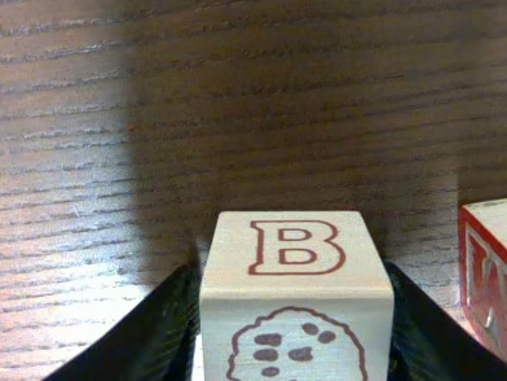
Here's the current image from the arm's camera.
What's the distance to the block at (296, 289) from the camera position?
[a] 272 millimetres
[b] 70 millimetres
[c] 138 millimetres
[b]
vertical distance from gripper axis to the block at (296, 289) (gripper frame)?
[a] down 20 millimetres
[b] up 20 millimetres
[b]
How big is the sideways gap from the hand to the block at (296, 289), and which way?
Right 3 millimetres.
